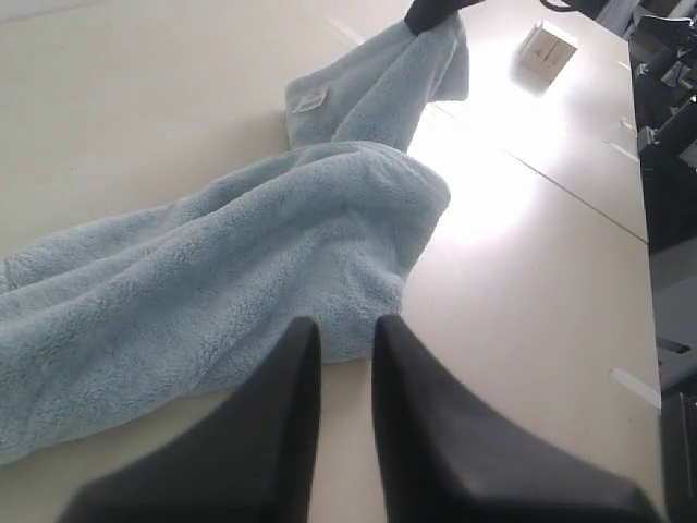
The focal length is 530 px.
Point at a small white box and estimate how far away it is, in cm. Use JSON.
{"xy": [547, 46], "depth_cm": 104.1}
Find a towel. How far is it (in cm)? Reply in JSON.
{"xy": [219, 274], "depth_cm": 31.0}
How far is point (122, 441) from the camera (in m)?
0.281
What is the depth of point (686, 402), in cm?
48.4
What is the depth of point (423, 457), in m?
0.065
